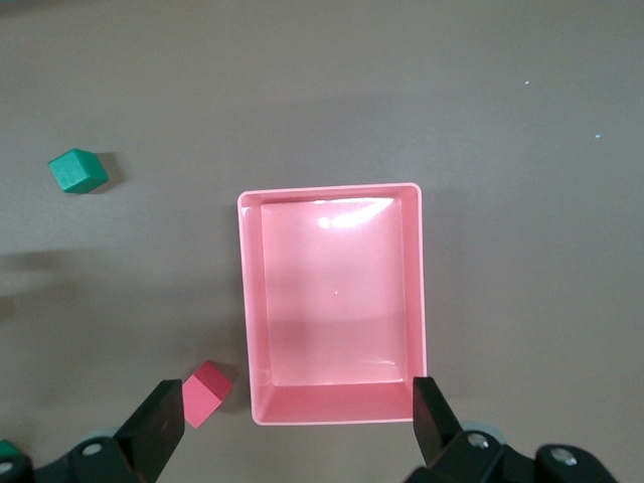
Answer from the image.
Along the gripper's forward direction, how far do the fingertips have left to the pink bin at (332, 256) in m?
0.445 meters

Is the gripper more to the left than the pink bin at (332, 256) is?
yes

